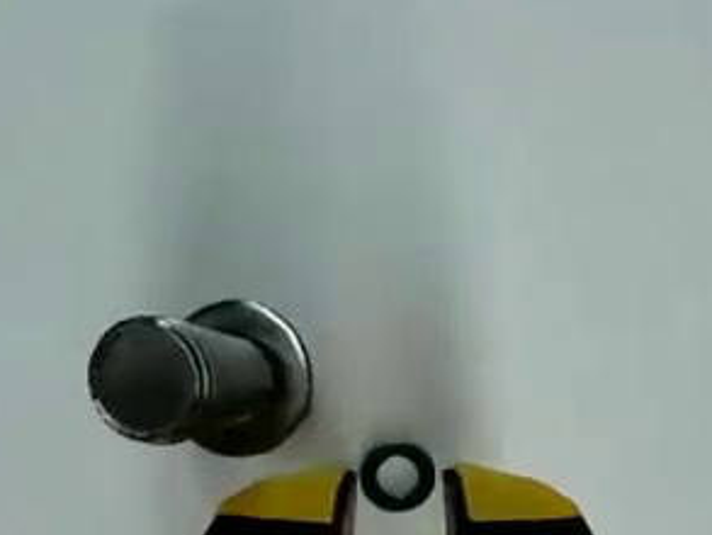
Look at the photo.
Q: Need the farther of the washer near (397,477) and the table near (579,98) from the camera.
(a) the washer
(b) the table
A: (b)
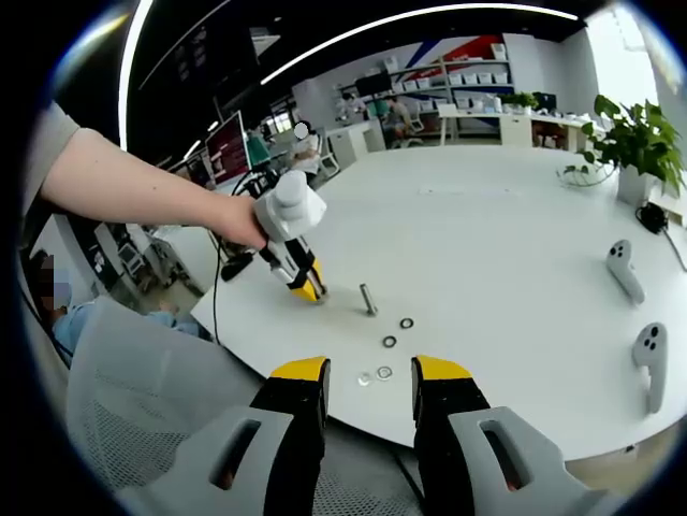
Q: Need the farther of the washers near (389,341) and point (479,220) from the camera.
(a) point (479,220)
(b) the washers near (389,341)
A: (a)
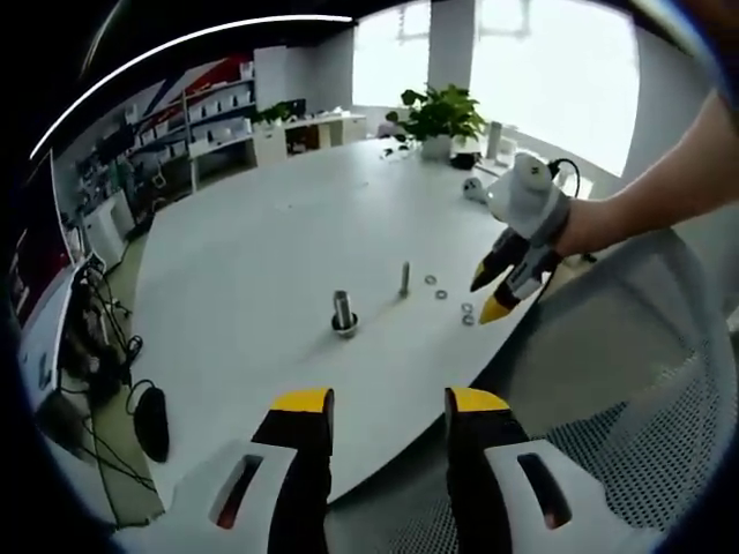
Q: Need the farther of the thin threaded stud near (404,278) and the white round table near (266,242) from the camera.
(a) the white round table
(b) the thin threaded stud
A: (a)
